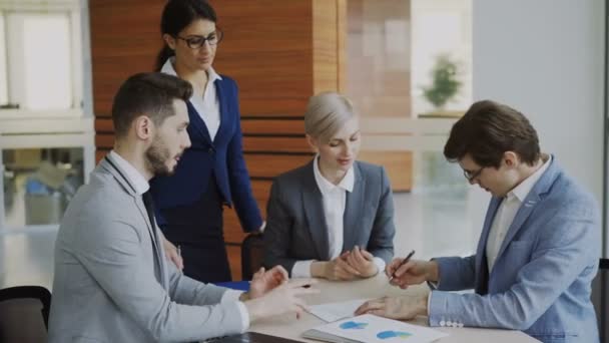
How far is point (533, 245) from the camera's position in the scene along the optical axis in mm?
2295

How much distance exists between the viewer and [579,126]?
15.6 feet

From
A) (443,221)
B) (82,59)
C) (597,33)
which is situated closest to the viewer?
(597,33)

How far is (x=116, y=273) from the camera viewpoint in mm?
2131

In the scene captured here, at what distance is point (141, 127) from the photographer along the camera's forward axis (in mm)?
2324

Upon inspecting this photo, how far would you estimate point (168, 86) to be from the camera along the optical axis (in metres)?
2.42

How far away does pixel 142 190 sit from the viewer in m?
2.30

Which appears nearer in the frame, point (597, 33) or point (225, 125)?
point (225, 125)

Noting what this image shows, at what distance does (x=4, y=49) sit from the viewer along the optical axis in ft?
29.5

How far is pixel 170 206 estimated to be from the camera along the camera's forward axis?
137 inches

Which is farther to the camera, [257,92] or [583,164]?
[257,92]

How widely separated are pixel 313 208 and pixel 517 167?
3.28 feet

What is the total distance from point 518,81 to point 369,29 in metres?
1.85

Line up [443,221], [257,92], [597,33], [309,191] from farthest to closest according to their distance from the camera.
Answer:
1. [443,221]
2. [257,92]
3. [597,33]
4. [309,191]

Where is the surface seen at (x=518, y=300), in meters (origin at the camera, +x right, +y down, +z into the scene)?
(0.61, 0.37, 2.20)

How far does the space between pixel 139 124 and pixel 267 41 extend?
3495 mm

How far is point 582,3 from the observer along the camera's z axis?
15.4ft

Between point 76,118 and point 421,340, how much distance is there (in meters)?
7.59

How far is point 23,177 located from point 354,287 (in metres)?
7.33

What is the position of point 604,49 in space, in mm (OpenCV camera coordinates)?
(1831, -743, 4688)

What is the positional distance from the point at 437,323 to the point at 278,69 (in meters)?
3.70

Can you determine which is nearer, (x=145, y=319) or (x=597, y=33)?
(x=145, y=319)

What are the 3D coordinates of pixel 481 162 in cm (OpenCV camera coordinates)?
(54, -3, 233)
